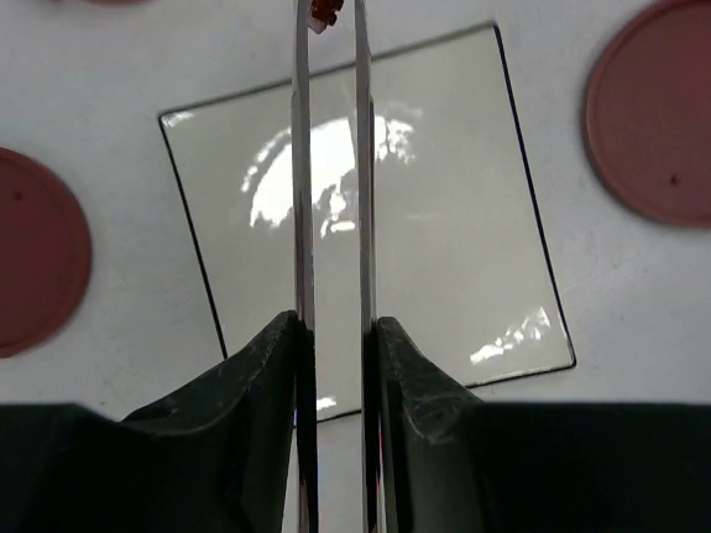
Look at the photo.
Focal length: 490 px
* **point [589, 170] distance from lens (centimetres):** 31
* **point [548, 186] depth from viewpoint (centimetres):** 31
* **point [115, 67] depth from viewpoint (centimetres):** 33
